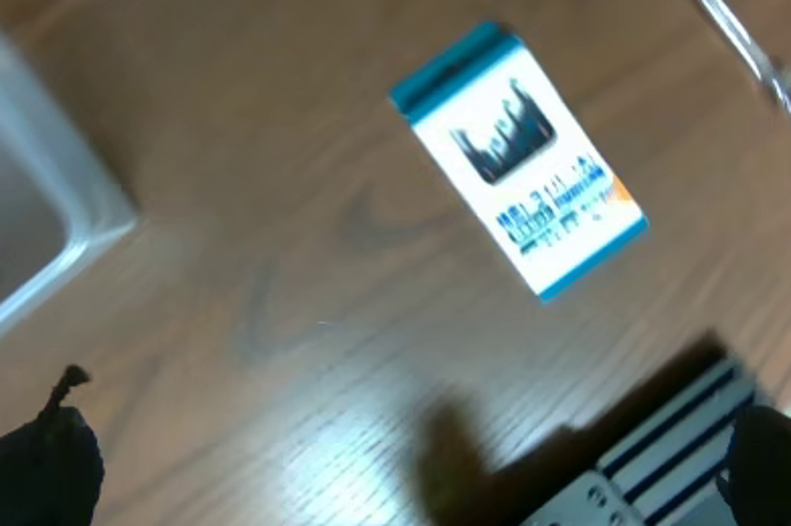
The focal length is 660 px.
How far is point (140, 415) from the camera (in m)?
0.389
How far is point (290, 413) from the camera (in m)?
0.391
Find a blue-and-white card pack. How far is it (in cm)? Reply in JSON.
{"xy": [482, 106], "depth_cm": 36.2}
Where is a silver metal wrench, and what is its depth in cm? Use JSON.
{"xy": [783, 81], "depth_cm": 38.3}
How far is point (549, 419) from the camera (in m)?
0.396
